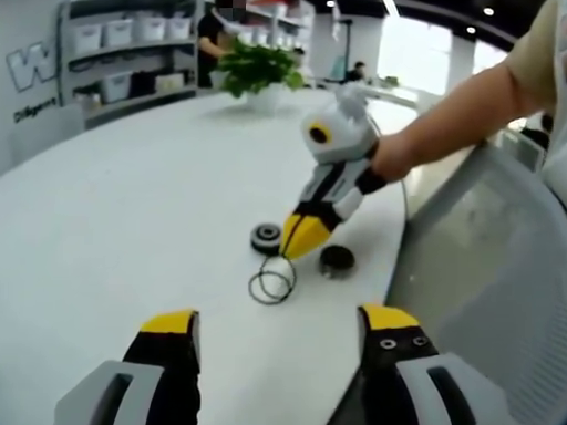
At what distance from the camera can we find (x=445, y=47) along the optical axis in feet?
10.220

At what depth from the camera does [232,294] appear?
23.4 centimetres

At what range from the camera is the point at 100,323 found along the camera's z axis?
0.173 metres

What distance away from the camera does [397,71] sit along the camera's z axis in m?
3.937

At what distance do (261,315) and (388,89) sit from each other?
4.418 meters

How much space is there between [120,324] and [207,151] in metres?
0.446

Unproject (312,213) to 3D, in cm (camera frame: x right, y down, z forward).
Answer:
(3.1, 0.1, 24.4)

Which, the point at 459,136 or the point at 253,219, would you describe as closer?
the point at 459,136

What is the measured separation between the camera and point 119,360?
14.9 cm

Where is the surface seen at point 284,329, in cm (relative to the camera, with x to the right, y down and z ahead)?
(0.1, 11.2, 20.8)

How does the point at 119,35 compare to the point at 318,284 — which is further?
the point at 119,35

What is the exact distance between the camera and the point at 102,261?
0.784 ft

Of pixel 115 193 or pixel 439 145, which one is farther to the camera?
pixel 115 193

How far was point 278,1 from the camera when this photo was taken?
8.610 ft

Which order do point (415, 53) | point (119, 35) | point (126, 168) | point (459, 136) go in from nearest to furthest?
point (459, 136), point (126, 168), point (119, 35), point (415, 53)

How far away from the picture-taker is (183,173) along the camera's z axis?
44.2 cm

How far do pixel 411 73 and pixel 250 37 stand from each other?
3437 millimetres

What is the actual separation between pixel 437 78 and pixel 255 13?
151.45 inches

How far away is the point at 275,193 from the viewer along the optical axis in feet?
1.315

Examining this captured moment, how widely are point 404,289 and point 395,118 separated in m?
1.102

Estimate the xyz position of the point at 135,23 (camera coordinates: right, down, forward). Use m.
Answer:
(-1.277, -1.636, 1.243)

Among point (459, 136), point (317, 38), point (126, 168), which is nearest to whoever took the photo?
point (459, 136)

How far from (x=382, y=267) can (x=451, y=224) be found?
4.72 inches
